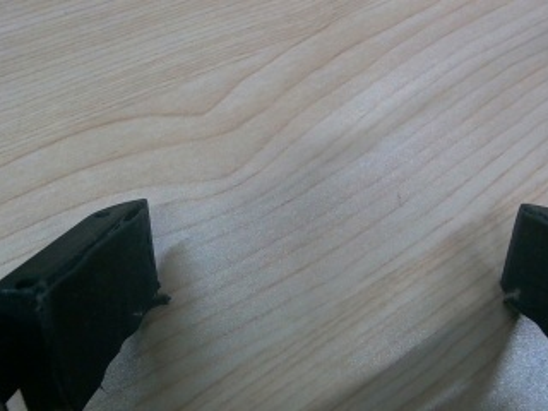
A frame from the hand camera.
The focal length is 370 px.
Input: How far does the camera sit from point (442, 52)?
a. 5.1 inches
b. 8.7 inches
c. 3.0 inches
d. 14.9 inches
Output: a
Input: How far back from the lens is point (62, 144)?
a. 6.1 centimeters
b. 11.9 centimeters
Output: b
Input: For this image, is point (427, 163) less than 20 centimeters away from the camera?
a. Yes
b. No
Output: a
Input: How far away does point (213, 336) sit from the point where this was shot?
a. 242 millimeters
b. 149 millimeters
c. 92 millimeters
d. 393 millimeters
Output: c
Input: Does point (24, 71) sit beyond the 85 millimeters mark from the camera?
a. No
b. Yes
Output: b
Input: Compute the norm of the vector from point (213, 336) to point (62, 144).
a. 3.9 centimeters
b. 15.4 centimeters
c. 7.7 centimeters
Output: c
